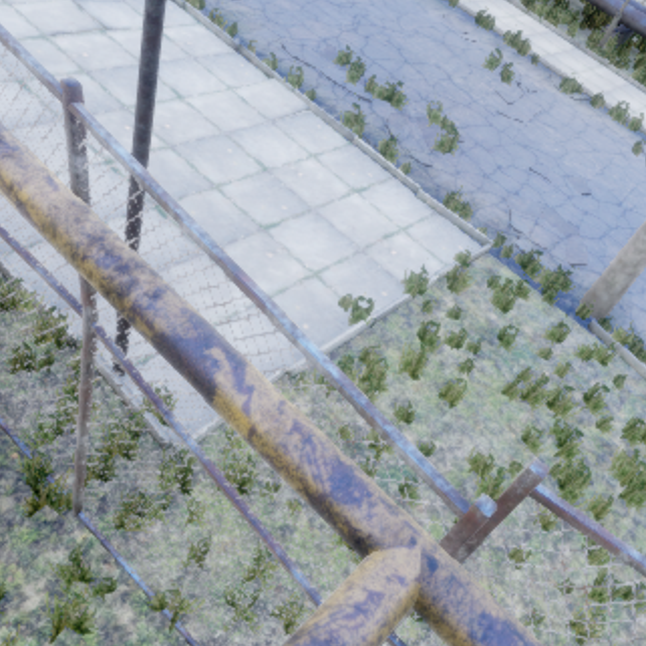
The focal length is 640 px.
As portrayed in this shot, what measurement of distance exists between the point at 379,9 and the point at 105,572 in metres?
14.8

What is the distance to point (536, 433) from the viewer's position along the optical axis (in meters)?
7.80

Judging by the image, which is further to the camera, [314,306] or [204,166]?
[204,166]

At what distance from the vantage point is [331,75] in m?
12.7

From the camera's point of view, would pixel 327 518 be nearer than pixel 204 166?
Yes

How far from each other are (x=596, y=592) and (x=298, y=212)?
627 centimetres

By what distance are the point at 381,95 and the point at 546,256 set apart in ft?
15.5

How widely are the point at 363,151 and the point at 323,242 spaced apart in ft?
9.11

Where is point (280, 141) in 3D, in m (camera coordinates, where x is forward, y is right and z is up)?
(10.64, -0.61, 2.95)

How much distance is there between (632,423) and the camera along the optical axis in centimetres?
806

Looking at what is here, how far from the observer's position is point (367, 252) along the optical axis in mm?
9318

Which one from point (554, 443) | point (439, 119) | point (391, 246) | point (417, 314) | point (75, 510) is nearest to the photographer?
point (75, 510)

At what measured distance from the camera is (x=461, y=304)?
9106 millimetres

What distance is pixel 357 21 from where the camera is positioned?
593 inches

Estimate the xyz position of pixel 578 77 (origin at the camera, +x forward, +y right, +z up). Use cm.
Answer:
(1614, 678, 647)

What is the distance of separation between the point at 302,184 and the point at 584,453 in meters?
5.67

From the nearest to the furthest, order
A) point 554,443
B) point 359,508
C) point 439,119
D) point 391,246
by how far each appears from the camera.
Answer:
point 359,508 < point 554,443 < point 391,246 < point 439,119

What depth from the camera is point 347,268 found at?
8.95 metres

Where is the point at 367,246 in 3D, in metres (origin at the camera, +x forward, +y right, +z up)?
(9.41, 0.70, 1.12)

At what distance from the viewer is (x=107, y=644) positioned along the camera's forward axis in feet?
17.1

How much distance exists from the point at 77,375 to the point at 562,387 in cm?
595

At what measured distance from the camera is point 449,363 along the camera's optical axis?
8.24m

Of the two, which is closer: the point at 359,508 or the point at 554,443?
the point at 359,508
